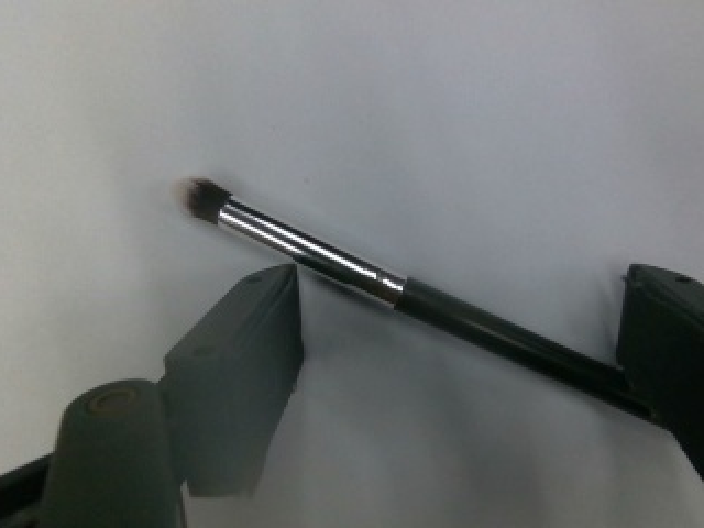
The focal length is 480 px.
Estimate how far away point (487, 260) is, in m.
0.10
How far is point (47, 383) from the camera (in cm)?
10.5
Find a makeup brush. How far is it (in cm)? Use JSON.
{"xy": [212, 203], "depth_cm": 9.9}
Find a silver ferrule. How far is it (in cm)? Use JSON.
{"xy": [344, 269], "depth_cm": 10.0}
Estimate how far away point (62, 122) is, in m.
0.10
